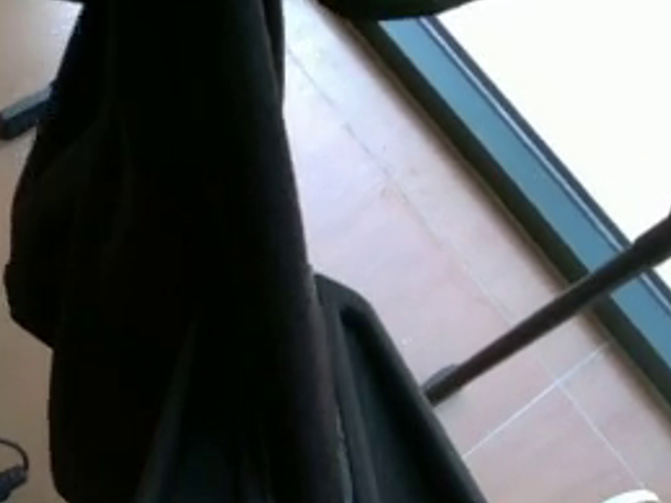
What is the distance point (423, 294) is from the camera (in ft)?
4.78

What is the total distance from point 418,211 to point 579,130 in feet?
1.14

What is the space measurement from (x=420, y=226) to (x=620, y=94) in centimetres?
40.2

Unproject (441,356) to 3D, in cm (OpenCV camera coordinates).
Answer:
(17.6, 17.7, 142.0)

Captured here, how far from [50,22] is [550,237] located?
95.5 centimetres

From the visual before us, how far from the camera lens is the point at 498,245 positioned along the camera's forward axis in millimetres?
1538

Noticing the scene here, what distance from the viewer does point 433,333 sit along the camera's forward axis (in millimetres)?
1432

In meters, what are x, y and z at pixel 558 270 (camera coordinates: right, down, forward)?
(0.390, 0.039, 1.546)

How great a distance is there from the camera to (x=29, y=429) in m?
1.18

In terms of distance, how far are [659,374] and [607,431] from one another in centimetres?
13.9

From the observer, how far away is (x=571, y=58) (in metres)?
1.59

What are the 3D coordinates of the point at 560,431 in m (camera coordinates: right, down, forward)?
(0.370, 0.299, 1.416)

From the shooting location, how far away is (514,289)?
59.41 inches

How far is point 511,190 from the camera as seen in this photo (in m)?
1.55

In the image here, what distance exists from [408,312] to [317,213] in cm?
22.8

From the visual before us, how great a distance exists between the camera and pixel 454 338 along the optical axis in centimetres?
144.0

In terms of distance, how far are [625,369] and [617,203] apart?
0.31m

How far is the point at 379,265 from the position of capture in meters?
1.46
